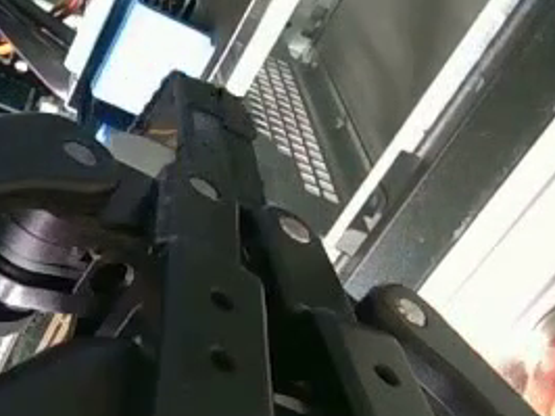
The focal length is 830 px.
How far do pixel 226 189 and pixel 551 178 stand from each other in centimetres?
33.9

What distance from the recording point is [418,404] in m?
0.096

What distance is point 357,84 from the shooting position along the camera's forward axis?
0.311m

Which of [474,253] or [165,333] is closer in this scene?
[165,333]

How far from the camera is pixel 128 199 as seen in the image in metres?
0.114

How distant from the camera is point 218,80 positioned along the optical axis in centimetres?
20.8

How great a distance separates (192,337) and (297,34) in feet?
0.978

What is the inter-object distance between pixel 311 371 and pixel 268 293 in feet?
0.054

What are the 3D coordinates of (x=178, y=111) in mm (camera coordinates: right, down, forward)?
(-17, -16, 141)

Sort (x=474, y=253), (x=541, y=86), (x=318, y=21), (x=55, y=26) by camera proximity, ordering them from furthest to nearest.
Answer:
1. (x=474, y=253)
2. (x=318, y=21)
3. (x=55, y=26)
4. (x=541, y=86)

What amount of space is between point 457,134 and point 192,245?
117 mm

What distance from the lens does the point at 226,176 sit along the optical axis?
0.127 m

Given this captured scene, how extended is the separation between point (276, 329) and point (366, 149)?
7.03 inches

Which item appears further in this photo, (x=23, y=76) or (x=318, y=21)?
(x=318, y=21)

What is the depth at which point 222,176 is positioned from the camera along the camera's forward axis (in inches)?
4.95

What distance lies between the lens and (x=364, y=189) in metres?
0.214

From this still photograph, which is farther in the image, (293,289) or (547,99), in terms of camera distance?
(547,99)

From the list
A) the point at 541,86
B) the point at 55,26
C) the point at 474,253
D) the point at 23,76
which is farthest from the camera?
the point at 474,253

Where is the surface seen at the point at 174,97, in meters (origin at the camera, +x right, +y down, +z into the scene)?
(-0.018, -0.020, 0.145)

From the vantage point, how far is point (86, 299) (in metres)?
0.107

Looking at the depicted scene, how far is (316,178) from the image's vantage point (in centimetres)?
27.6

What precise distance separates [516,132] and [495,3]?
0.101 feet

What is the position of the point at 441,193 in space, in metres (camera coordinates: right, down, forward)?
(0.039, -0.004, 0.211)
